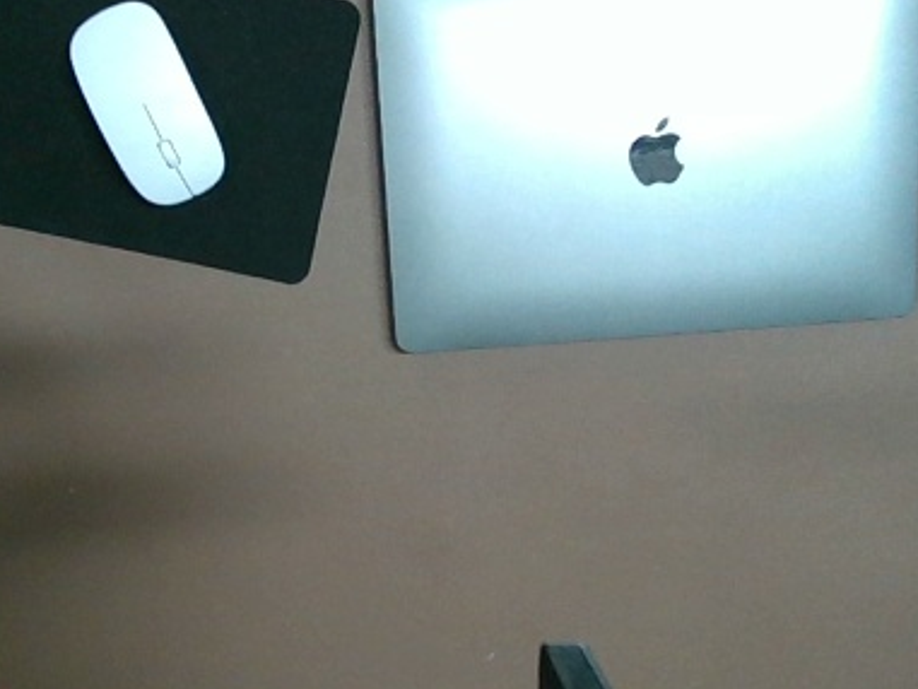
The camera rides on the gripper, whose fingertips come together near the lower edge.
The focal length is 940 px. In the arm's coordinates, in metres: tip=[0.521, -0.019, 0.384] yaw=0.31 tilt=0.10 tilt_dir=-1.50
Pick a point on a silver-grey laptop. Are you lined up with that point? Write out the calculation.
Silver-grey laptop: at (654, 143)
Where the gripper would land: (326, 299)
Error right in the image ≈ 0.186 m
Error up in the image ≈ 0.086 m
Image right, in the arm's axes = (cos(yaw), sin(yaw)) = (cos(0.31), sin(0.31)) = (0.952, 0.305)
Image up, in the arm's axes = (-sin(yaw), cos(yaw)) = (-0.305, 0.952)
Move = error right × image right + error up × image up = 0.186 × (0.952, 0.305) + 0.086 × (-0.305, 0.952) = (0.151, 0.139) m
New position = tip + move = (0.521, -0.019) + (0.151, 0.139) = (0.672, 0.120) m
Length of the move = √(0.151² + 0.139²) = 0.205 m
Lined up (within 0.02 m)? 0.205 ≥ 0.02, so no
